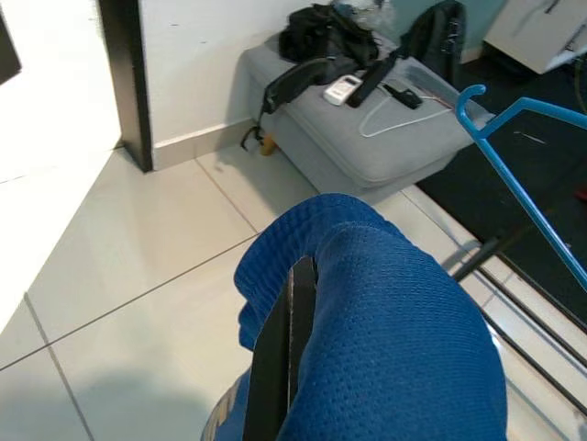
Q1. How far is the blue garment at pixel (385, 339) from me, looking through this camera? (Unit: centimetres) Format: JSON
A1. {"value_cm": 6.8}

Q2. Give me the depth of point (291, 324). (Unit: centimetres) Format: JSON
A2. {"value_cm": 8.0}

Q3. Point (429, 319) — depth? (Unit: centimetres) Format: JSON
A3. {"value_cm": 7.5}

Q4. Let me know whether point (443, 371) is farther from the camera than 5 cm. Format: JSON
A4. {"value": true}

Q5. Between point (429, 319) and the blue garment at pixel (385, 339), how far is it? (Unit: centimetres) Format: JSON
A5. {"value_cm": 1.3}

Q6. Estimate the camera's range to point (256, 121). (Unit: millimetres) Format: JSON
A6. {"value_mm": 1122}

